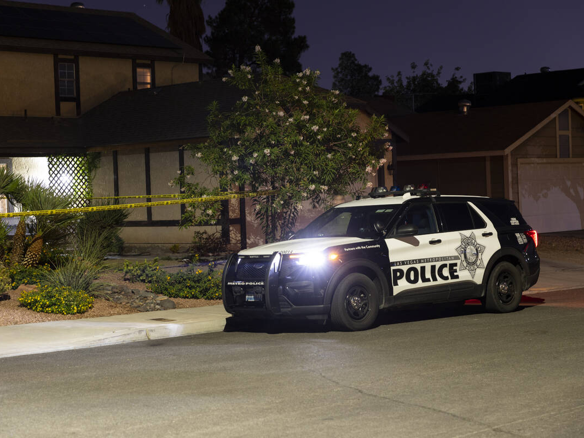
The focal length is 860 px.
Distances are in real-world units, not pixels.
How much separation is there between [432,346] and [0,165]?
20067 mm

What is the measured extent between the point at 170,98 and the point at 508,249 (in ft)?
53.7

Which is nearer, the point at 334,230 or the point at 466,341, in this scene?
the point at 466,341

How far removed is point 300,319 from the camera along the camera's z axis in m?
12.7

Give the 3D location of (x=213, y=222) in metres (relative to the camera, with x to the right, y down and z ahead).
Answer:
(-1.91, 0.07, 20.87)

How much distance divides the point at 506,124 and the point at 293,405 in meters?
25.0

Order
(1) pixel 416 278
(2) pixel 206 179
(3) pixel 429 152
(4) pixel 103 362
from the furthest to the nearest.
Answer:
1. (3) pixel 429 152
2. (2) pixel 206 179
3. (1) pixel 416 278
4. (4) pixel 103 362

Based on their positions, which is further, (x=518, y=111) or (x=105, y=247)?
(x=518, y=111)

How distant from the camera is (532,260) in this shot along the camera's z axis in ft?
44.4

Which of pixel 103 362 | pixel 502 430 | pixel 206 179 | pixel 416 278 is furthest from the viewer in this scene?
pixel 206 179

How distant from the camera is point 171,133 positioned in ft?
79.7

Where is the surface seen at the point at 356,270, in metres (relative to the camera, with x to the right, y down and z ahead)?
(0.85, 0.68, 11.40)

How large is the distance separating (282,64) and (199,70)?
75.5ft

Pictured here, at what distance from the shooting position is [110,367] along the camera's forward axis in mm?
9292

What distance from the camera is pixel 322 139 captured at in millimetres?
17351

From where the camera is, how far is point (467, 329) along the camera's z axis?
447 inches

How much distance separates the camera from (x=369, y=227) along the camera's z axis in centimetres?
1237

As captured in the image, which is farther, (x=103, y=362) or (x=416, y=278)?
(x=416, y=278)

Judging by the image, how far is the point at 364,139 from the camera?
17485 mm

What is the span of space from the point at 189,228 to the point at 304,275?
13472 mm

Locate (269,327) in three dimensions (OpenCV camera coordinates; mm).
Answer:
(-317, 1536, 12185)

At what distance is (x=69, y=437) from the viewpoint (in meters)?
6.42

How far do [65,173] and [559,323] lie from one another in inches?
733
